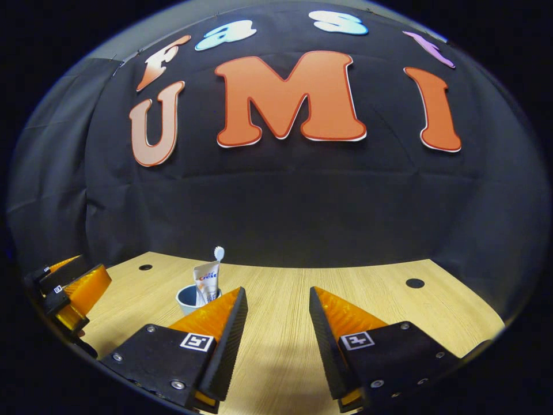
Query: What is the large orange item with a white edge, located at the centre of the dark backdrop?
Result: It is a cut-out of the letter M.
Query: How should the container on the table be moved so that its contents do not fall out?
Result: Keep it upright and move slowly.
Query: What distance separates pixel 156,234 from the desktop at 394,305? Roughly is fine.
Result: ~72 cm
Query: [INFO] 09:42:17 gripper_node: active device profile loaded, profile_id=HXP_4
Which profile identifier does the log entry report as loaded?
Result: The log entry reports the profile identifier HXP_4.
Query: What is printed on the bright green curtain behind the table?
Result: The curtain behind the table is black rather than bright green, and cut-out letters are displayed on it.
